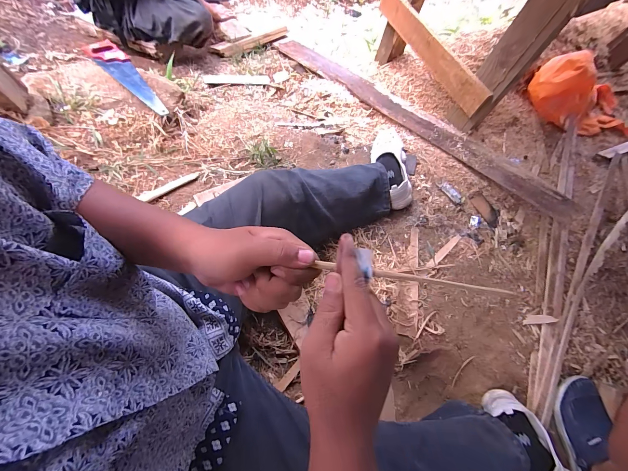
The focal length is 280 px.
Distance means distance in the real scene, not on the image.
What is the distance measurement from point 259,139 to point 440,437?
100.4 cm

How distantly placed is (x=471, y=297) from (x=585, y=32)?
141.7 cm

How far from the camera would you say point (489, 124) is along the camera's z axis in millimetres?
1073

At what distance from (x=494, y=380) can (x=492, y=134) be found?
2.804 feet

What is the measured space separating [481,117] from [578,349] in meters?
0.78

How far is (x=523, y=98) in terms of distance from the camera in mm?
1158

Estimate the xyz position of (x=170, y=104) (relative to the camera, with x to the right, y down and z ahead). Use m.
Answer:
(-0.488, -0.446, 0.952)

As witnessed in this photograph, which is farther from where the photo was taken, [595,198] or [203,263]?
[595,198]

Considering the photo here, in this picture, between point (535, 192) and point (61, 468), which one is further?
point (535, 192)

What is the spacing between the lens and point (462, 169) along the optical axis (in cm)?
99.0

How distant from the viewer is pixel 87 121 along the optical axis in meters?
0.88

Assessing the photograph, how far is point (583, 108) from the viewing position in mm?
1213

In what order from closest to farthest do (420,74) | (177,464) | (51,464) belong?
(51,464)
(177,464)
(420,74)

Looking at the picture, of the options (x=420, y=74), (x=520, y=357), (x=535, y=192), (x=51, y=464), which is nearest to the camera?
(x=51, y=464)

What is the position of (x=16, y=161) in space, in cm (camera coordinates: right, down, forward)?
(-24.8, -6.2, 23.2)

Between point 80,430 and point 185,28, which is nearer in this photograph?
point 80,430

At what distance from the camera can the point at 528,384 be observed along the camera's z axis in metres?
0.73

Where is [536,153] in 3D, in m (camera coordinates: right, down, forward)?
(0.849, -0.315, 1.082)

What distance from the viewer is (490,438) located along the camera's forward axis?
0.55m

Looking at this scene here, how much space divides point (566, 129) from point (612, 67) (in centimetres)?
63.6

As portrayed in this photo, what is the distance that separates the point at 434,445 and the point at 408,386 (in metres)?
0.19

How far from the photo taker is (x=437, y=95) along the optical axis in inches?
44.98

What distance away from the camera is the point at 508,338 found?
30.56 inches
